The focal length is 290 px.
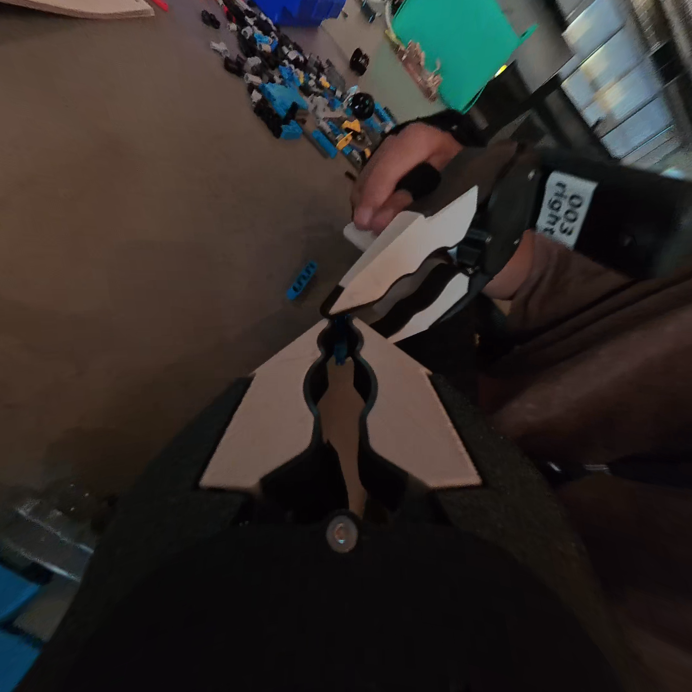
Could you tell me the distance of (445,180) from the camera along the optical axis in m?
0.139

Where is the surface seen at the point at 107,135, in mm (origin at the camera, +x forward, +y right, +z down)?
(165, -136, -120)

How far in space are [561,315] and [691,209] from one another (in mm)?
277

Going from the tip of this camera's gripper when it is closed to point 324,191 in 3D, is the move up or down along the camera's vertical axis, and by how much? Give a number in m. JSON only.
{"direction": "up", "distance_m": 0.139}

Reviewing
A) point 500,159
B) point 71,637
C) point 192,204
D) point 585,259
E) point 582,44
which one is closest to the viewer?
point 71,637

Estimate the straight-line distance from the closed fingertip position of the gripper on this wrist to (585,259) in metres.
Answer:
0.367

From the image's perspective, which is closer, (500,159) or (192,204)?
(500,159)

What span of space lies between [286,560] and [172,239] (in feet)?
0.570

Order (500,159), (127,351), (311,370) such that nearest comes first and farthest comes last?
(311,370) → (127,351) → (500,159)

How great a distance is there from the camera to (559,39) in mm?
4279

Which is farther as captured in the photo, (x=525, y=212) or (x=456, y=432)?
(x=525, y=212)

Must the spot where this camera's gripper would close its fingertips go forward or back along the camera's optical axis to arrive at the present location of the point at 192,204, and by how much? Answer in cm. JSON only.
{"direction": "forward", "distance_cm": 2.9}

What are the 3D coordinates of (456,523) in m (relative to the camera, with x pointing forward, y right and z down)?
(0.057, 0.022, 0.035)

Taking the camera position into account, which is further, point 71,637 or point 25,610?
point 25,610

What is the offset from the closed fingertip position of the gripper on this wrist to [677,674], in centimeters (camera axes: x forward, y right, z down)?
(1.3, 19.0, 20.2)

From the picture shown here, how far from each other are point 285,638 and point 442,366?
22.9 cm

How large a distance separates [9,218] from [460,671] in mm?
200

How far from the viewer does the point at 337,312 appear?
136 mm

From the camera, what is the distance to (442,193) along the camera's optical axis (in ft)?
0.446

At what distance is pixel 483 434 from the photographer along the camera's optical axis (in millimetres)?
75

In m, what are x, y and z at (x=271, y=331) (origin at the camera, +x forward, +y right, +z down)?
(0.179, -0.046, -0.009)

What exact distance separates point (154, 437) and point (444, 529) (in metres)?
0.119

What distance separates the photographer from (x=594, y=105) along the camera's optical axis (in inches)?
188.03

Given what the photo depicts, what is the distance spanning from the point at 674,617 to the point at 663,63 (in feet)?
24.257

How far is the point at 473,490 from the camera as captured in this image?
63 mm

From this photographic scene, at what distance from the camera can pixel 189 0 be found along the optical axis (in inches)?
10.91

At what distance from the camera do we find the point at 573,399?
292 mm
